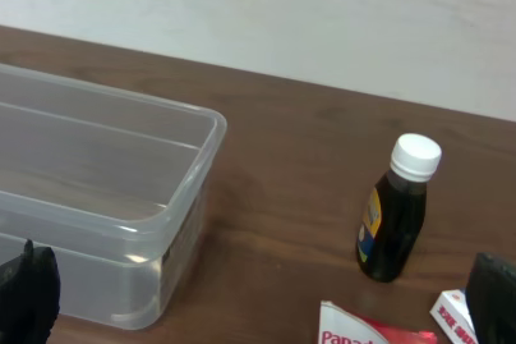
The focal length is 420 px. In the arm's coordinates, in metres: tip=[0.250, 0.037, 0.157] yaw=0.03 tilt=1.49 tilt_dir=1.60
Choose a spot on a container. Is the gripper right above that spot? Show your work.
Container: at (12, 154)
Going straight down, the gripper lands: below the image
Offset right in the image: about -0.205 m
Offset up in the image: about 0.230 m
Image right, in the arm's axes = (cos(yaw), sin(yaw)) = (cos(0.03), sin(0.03)) = (1.000, 0.030)
Image up, in the arm's axes = (-sin(yaw), cos(yaw)) = (-0.030, 1.000)
Move = offset right * image right + offset up * image up = -0.205 * (1.000, 0.030) + 0.230 * (-0.030, 1.000) = (-0.212, 0.224) m
Goal = tip + move = (0.250, 0.037) + (-0.212, 0.224) = (0.038, 0.261) m
Distance to move = sqrt((-0.212)^2 + 0.224^2) = 0.308 m
Lined up (within 0.02 m)? 0.308 >= 0.02, so no
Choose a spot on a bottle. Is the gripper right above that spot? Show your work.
Bottle: at (395, 211)
Going straight down, the gripper lands: below the image
Offset right in the image: about 0.100 m
Offset up in the image: about 0.159 m
Image right, in the arm's axes = (cos(yaw), sin(yaw)) = (cos(0.03), sin(0.03)) = (1.000, 0.030)
Image up, in the arm's axes = (-sin(yaw), cos(yaw)) = (-0.030, 1.000)
Move = offset right * image right + offset up * image up = 0.100 * (1.000, 0.030) + 0.159 * (-0.030, 1.000) = (0.095, 0.162) m
Goal = tip + move = (0.250, 0.037) + (0.095, 0.162) = (0.345, 0.199) m
Distance to move = sqrt(0.095^2 + 0.162^2) = 0.188 m
Lined up (within 0.02 m)? 0.188 >= 0.02, so no
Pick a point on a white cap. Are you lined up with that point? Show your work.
White cap: at (417, 152)
Going straight down, the gripper lands: below the image
Offset right in the image: about 0.105 m
Offset up in the image: about 0.165 m
Image right, in the arm's axes = (cos(yaw), sin(yaw)) = (cos(0.03), sin(0.03)) = (1.000, 0.030)
Image up, in the arm's axes = (-sin(yaw), cos(yaw)) = (-0.030, 1.000)
Move = offset right * image right + offset up * image up = 0.105 * (1.000, 0.030) + 0.165 * (-0.030, 1.000) = (0.100, 0.168) m
Goal = tip + move = (0.250, 0.037) + (0.100, 0.168) = (0.350, 0.205) m
Distance to move = sqrt(0.100^2 + 0.168^2) = 0.196 m
Lined up (within 0.02 m)? 0.196 >= 0.02, so no
